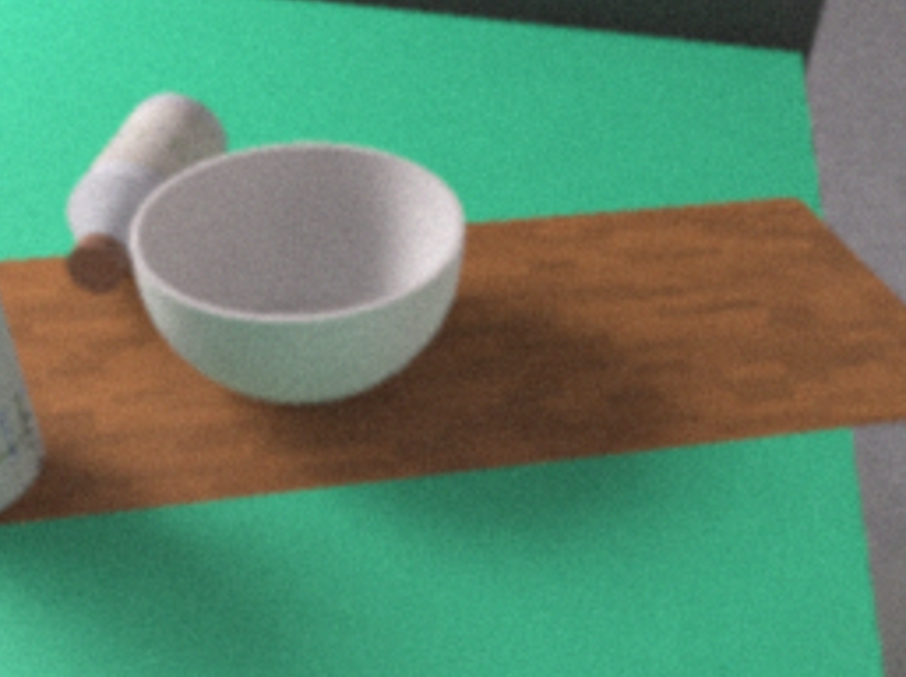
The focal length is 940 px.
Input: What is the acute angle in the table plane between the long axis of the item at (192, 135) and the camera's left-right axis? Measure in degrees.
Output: 86
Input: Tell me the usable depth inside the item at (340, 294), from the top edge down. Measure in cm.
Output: 7
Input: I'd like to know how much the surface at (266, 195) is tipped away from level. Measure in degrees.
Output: 79
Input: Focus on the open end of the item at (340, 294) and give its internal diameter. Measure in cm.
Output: 15
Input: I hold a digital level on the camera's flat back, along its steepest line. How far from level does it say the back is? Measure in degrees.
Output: 51
